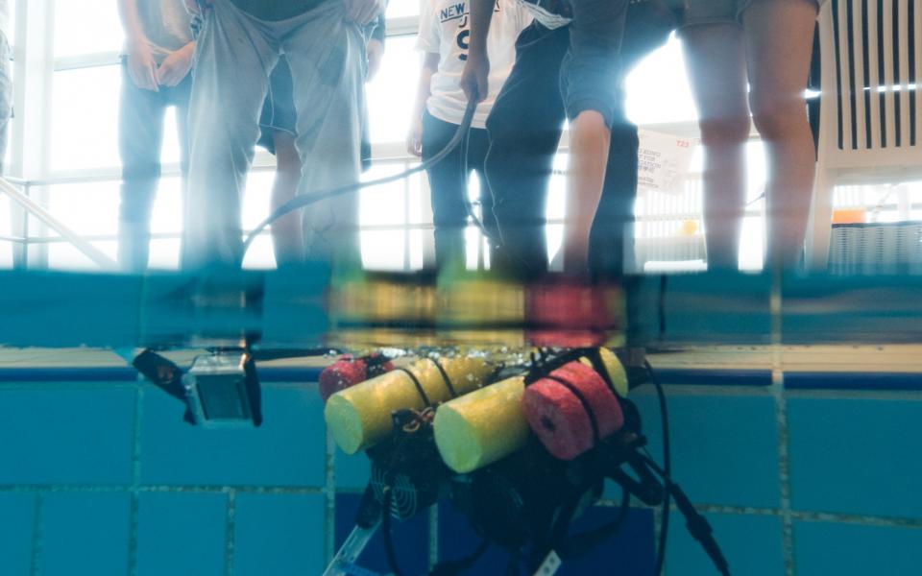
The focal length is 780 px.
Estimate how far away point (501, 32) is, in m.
2.481
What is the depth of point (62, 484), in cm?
199.8
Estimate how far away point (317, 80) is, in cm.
197.8
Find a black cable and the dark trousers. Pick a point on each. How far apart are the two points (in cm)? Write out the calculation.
Black cable: at (361, 185), depth ≈ 188.2 cm
Dark trousers: at (535, 156), depth ≈ 201.0 cm
Offset across the image ≈ 44.4 cm
Depth offset = 201.0 - 188.2 = 12.8 cm
Total distance = √(offset across the image² + depth offset²) = √(44.4² + 12.8²) = 46.2 cm
